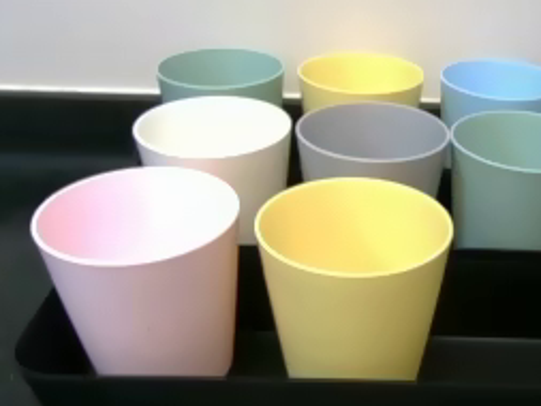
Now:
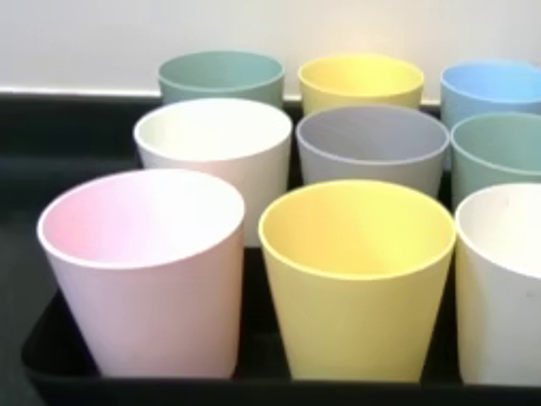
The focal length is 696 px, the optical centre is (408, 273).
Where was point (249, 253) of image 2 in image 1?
[244, 250]
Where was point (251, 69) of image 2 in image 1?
[250, 67]
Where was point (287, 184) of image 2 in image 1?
[286, 182]
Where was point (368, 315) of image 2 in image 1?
[367, 313]
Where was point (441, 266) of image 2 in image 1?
[438, 263]
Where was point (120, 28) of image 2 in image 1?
[120, 26]
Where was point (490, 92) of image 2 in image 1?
[490, 90]
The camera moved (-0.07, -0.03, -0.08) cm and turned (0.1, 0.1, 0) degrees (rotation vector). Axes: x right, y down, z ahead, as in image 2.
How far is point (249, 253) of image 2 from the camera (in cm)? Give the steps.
In image 1: (244, 250)
Lens distortion: small
Without the rotation = (244, 250) rotated by (-0.1, -0.1, 0) degrees = (243, 251)
Parallax in x = 243 - 249 = -6 px, too small to triangulate
Depth by eye ≈ 32.5 cm
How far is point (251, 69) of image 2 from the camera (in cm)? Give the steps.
In image 1: (250, 67)
Lens distortion: small
Without the rotation = (250, 67) rotated by (-0.1, -0.1, 0) degrees = (249, 68)
Parallax in x = 249 - 251 = -2 px, too small to triangulate
Depth by eye ≈ 43.2 cm
